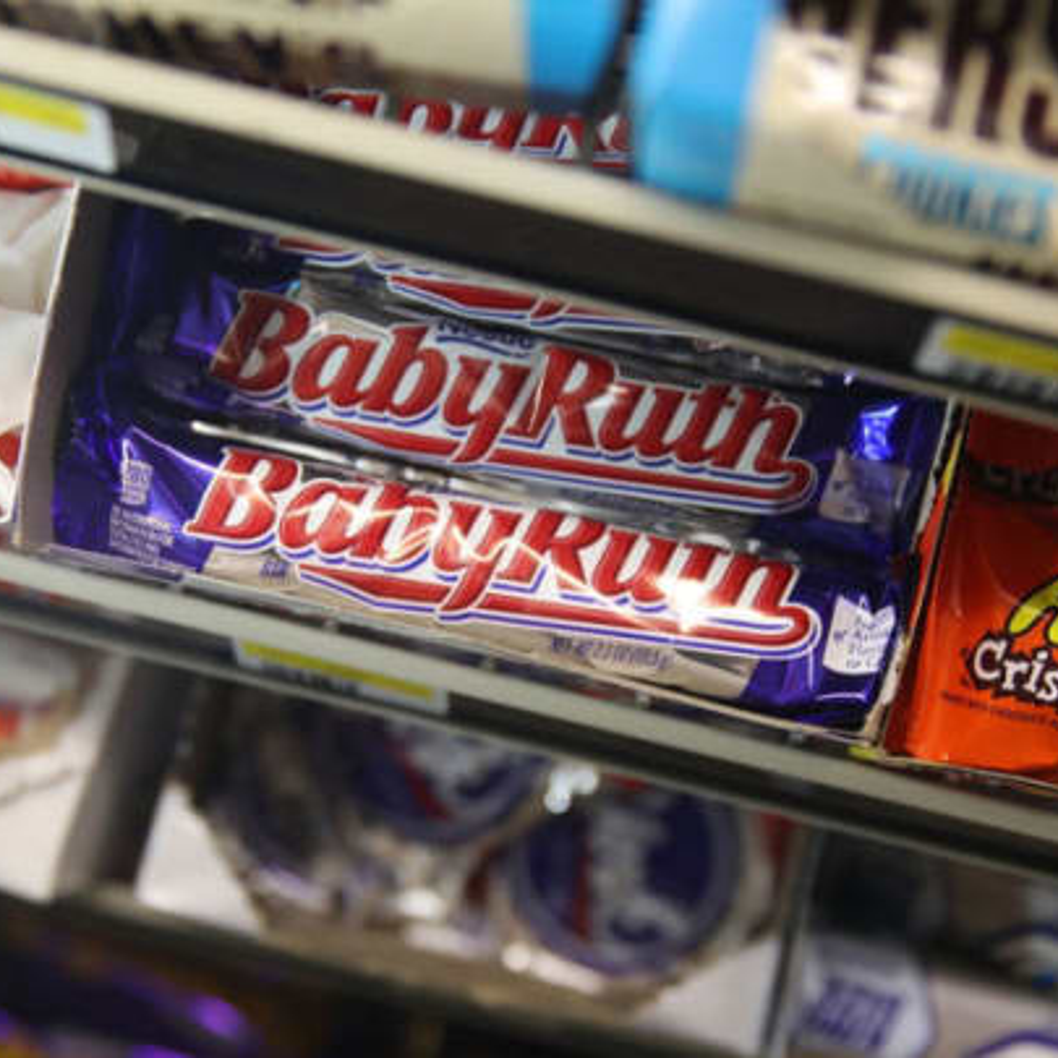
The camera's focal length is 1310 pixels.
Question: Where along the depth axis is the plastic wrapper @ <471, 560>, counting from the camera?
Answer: 11.6 in

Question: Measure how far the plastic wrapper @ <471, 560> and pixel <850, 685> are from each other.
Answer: 3.5 in

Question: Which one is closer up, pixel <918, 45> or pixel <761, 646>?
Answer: Pixel <918, 45>

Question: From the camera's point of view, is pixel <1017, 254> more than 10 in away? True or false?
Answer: False

